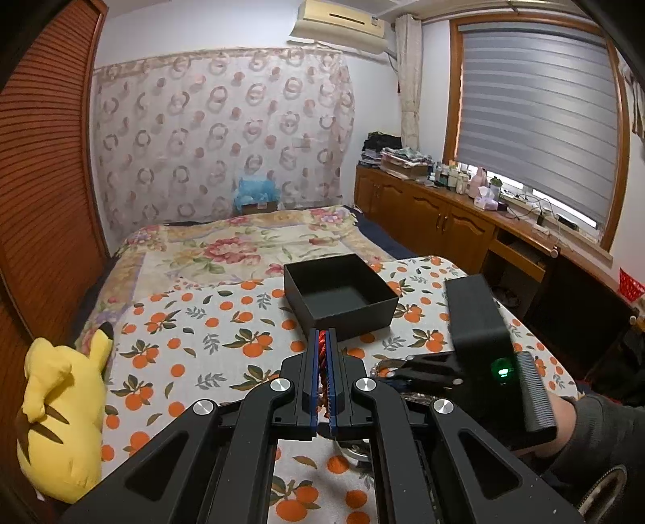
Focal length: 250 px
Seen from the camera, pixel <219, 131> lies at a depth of 65.1 inches.
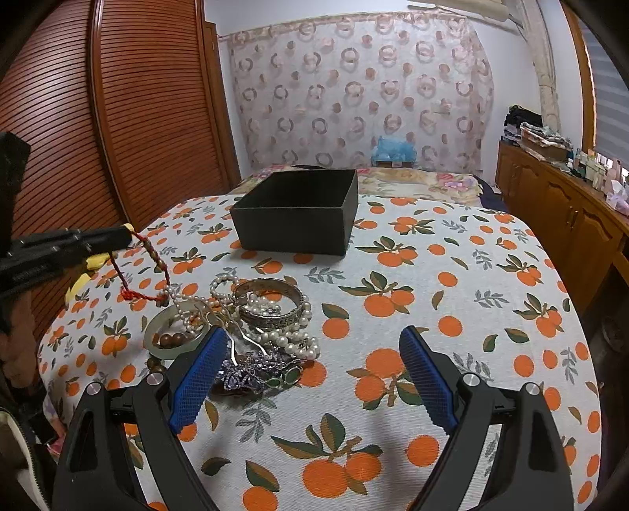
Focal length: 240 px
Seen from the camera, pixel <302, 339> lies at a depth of 6.8 inches.
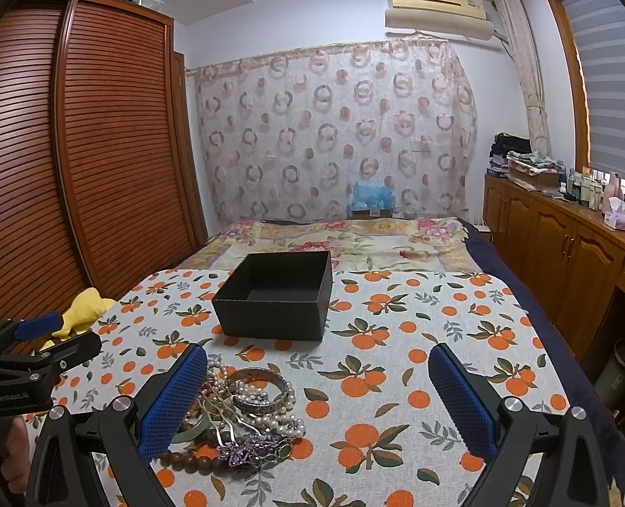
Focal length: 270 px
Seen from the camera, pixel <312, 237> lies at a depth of 56.3 inches.
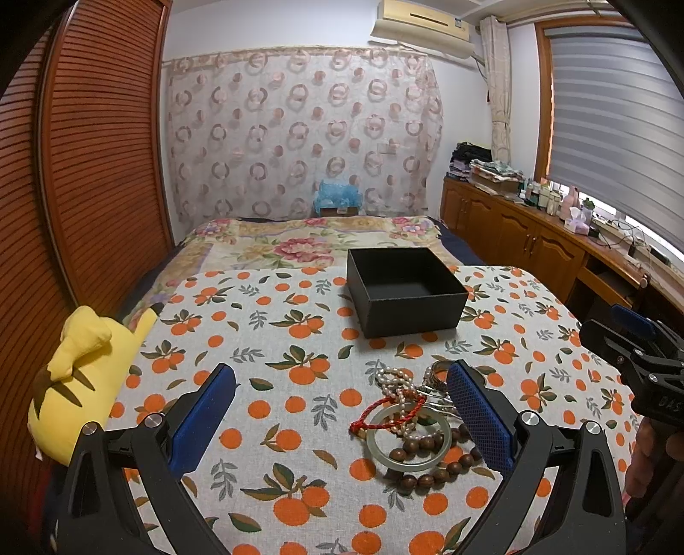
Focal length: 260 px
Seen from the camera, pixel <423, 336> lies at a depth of 12.3 inches.
